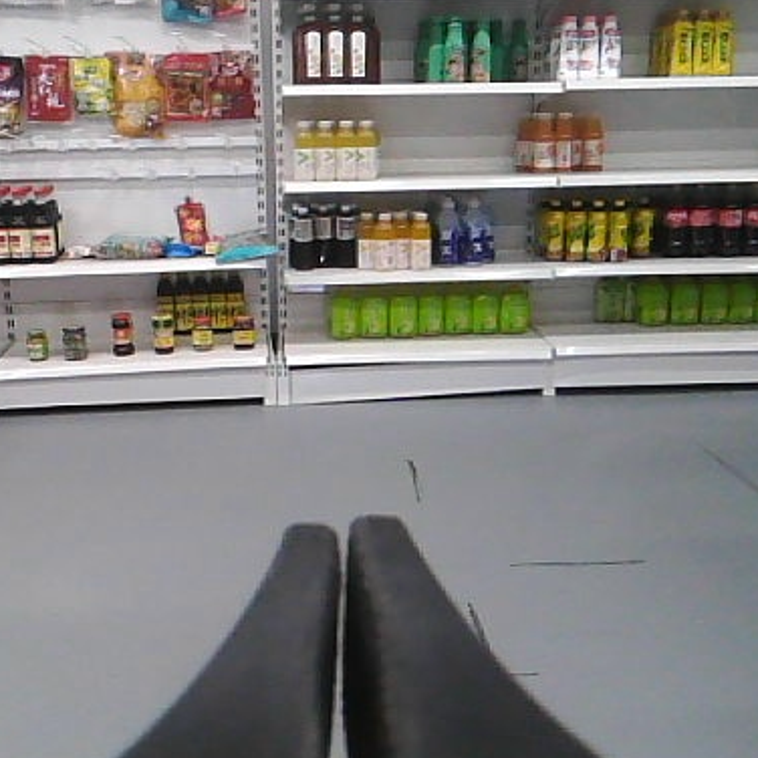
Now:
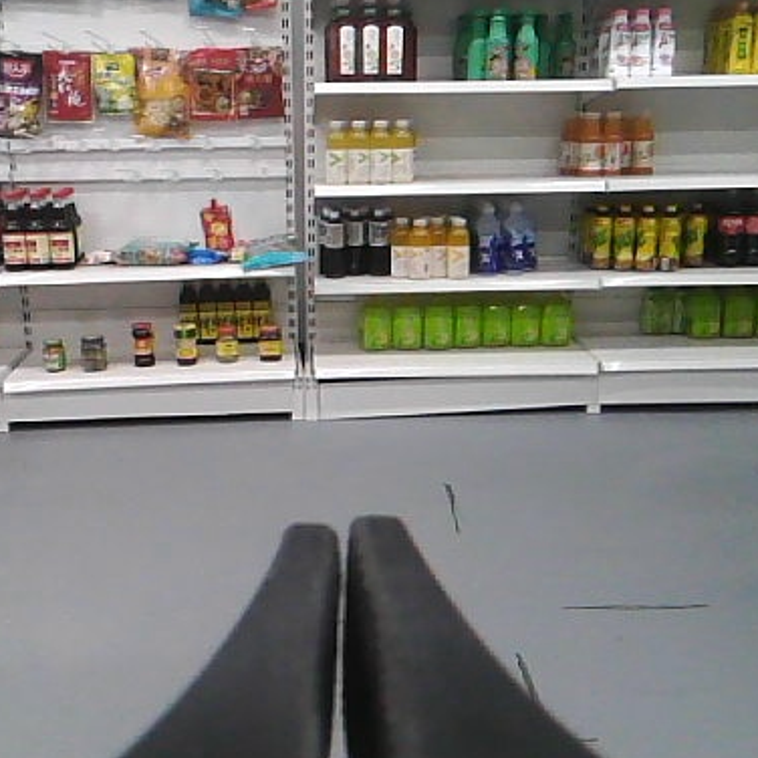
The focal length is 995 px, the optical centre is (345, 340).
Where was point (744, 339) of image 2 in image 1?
[690, 325]
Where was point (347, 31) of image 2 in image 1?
[313, 36]
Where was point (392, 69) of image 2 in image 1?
[356, 72]
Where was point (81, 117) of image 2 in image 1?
[61, 118]
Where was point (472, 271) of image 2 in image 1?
[434, 262]
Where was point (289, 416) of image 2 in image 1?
[262, 401]
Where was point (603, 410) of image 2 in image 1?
[558, 392]
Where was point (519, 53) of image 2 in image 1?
[475, 57]
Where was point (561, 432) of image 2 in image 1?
[518, 413]
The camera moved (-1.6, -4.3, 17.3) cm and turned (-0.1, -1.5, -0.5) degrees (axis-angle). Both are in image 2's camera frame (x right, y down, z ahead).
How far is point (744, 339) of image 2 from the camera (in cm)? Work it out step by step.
Match in image 1: (690, 325)
Lens distortion: small
Without the rotation = (690, 325) rotated by (0.1, 1.5, 0.5) degrees = (720, 326)
Shift in x = 720 - 744 = -24 px
Pixels from centre = 720 - 345 = 375 px
Depth = (focal length * move right - pixels from centre * move ahead) / shift = (995 * (-1.6) - 375 * 17.3) / (-24) = (-1592 - 6487.5) / (-24) = -8079.5 / (-24) = 336.6 cm
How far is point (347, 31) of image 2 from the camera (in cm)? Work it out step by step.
Match in image 1: (313, 36)
Lens distortion: small
Without the rotation = (313, 36) rotated by (0.1, 1.5, 0.5) degrees = (342, 34)
Shift in x = 342 - 347 = -5 px, too small to triangulate
Estimated depth ≈ 288.1 cm
